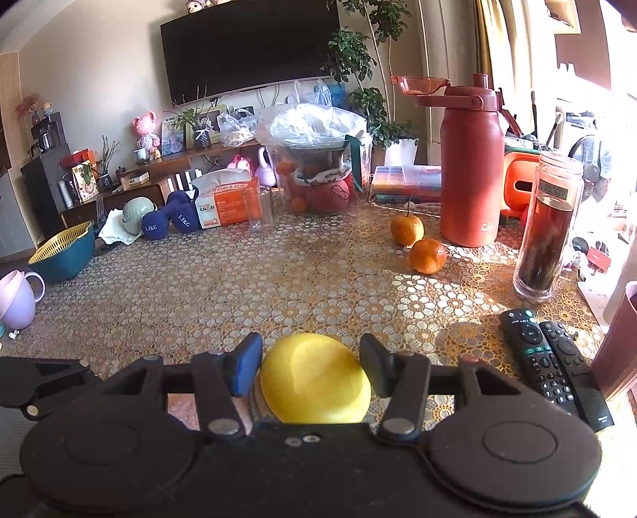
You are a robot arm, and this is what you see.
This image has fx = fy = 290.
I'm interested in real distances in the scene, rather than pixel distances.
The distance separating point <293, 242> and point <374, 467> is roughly 45.4 cm.
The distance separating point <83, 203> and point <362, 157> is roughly 238.6 cm.
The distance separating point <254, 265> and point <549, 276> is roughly 40.6 cm.
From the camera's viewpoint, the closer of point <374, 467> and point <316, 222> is point <374, 467>.
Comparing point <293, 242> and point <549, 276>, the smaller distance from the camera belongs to point <549, 276>.
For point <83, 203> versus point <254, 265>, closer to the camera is point <254, 265>.
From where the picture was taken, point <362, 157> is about 48.2 cm away.
